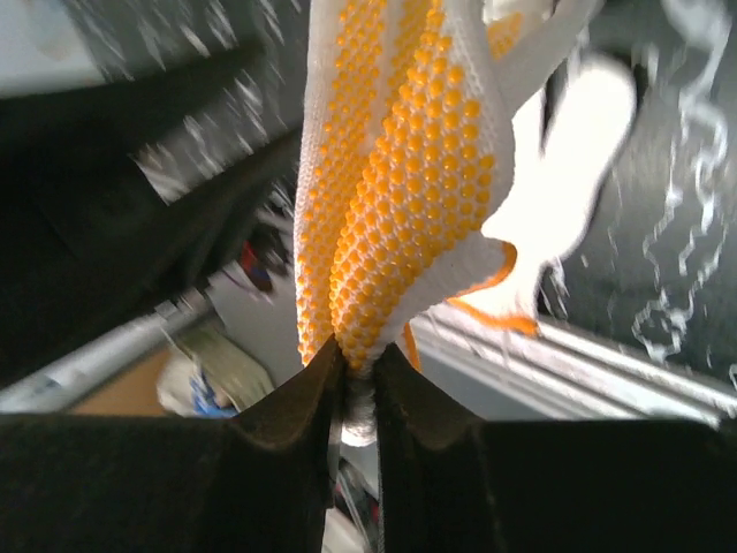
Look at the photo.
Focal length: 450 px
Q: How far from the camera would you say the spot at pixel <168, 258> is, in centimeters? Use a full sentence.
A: The spot at pixel <168, 258> appears at a camera distance of 13.7 centimeters.
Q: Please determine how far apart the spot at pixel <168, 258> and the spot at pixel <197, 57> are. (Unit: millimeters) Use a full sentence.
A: Measured in 3D, the distance from the spot at pixel <168, 258> to the spot at pixel <197, 57> is 64 millimeters.
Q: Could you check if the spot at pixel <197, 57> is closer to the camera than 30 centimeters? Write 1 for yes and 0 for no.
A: 1
